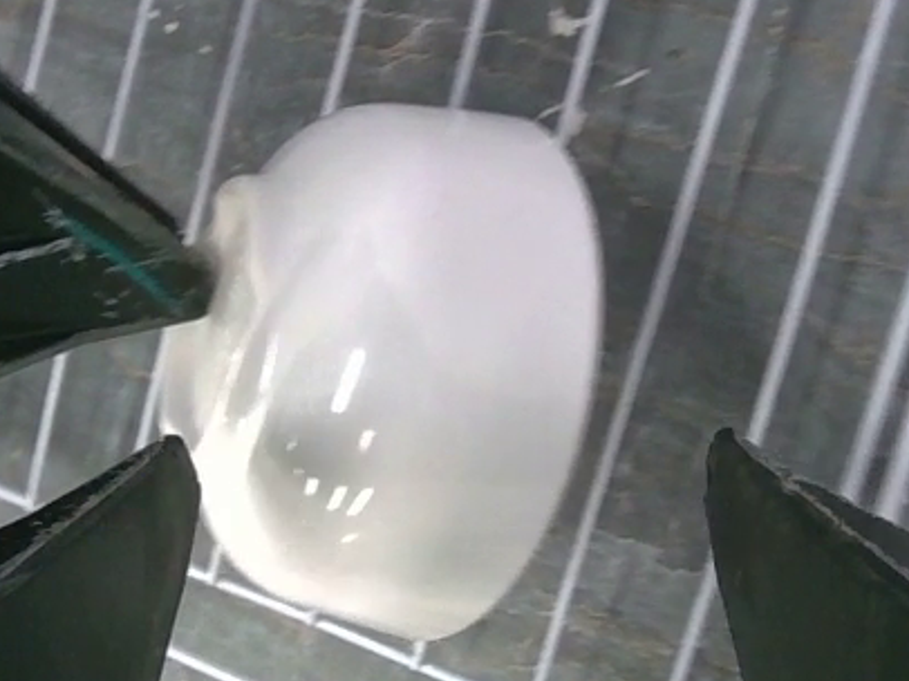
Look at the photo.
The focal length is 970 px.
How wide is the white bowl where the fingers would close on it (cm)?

7.6 cm.

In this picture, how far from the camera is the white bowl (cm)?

17.0 cm.

